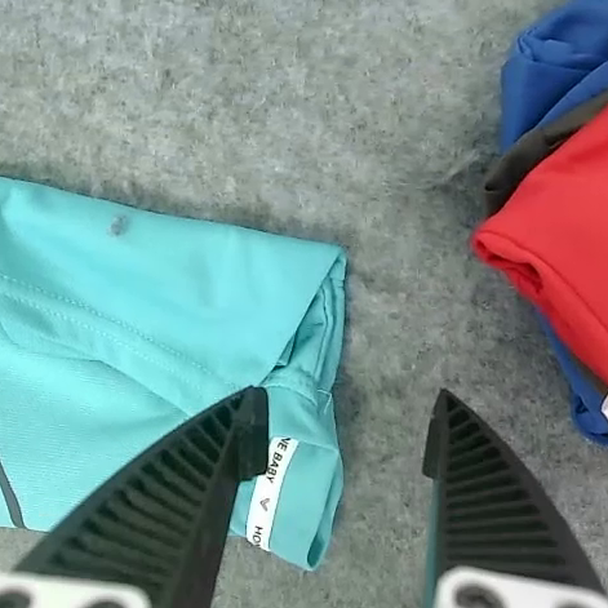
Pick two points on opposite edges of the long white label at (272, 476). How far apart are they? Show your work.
True span: about 4.4 cm
Opposite edges: (254, 544), (283, 438)
Span in pixels = sqrt((283 - 254)^2 + (544 - 438)^2) = 110 px
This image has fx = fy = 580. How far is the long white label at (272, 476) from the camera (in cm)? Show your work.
Depth = focal length * true span / span in pixels = 580 * 4.4 / 110 = 23.2 cm
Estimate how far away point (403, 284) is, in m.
0.240
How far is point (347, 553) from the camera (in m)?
0.249
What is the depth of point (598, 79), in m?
0.205
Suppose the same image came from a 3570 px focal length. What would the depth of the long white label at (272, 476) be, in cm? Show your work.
Depth = focal length * true span / span in pixels = 3570 * 4.4 / 110 = 142.8 cm
